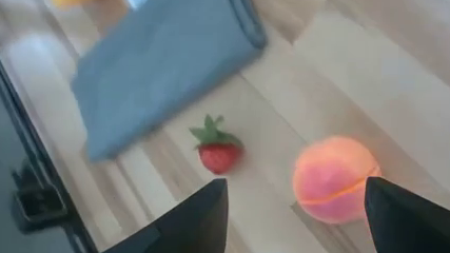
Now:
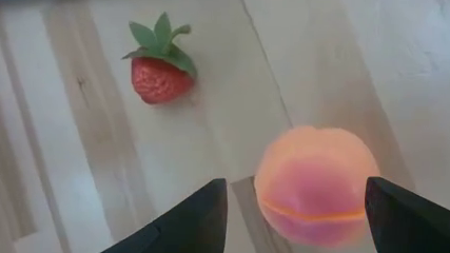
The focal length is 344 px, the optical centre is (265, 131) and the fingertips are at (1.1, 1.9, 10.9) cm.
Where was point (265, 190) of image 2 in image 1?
[298, 193]
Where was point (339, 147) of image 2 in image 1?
[338, 148]
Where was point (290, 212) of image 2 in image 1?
[316, 200]
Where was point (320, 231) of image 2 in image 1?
[336, 204]
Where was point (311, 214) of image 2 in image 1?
[327, 195]
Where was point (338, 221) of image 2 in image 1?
[345, 193]
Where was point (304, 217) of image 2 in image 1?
[323, 199]
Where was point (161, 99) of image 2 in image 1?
[224, 168]
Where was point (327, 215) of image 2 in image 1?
[337, 192]
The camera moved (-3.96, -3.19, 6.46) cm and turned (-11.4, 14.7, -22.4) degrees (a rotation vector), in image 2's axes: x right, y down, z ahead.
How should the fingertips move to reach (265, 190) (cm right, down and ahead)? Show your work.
In image 1: (298, 193)
Lens distortion: small
Without the rotation = (298, 193) rotated by (11.4, -14.7, 22.4) degrees = (198, 116)
Shift in y = 116 − 190 = -74 px
Pixels from centre = 116 − 131 = -15 px
Depth = (focal length × move down − pixels from centre × move ahead) ÷ shift = (344 × (-3.19) − (-15) × 6.46) ÷ (-74) = (-1097.36 − (-96.9)) ÷ (-74) = -1000.46 ÷ (-74) = 13.5 cm
Right of the camera = (x − centre x) × depth ÷ focal length = (265 − 265) × 13.5 ÷ 344 = 0.0 cm
Down from the camera = (y − centre y) × depth ÷ focal length = (190 − 131) × 13.5 ÷ 344 = 2.3 cm
From the fingertips = (right, down, depth) − fingertips = (0.0, 2.3, 13.5) − (1.1, 1.9, 10.9) = (-1.1, 0.4, 2.6) cm
Would closing now pinch that exact spot? no
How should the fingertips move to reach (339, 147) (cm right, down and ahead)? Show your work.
In image 1: (338, 148)
Lens distortion: small
Without the rotation = (338, 148) rotated by (11.4, -14.7, 22.4) degrees = (252, 90)
Shift in x = 252 − 339 = -87 px
Pixels from centre = 252 − 265 = -13 px
Depth = (focal length × move right − pixels from centre × move ahead) ÷ shift = (344 × (-3.96) − (-13) × 6.46) ÷ (-87) = (-1362.24 − (-83.98)) ÷ (-87) = -1278.26 ÷ (-87) = 14.7 cm
Right of the camera = (x − centre x) × depth ÷ focal length = (339 − 265) × 14.7 ÷ 344 = 3.2 cm
Down from the camera = (y − centre y) × depth ÷ focal length = (147 − 131) × 14.7 ÷ 344 = 0.7 cm
From the fingertips = (right, down, depth) − fingertips = (3.2, 0.7, 14.7) − (1.1, 1.9, 10.9) = (2.1, -1.2, 3.8) cm
Would closing now pinch that exact spot? no
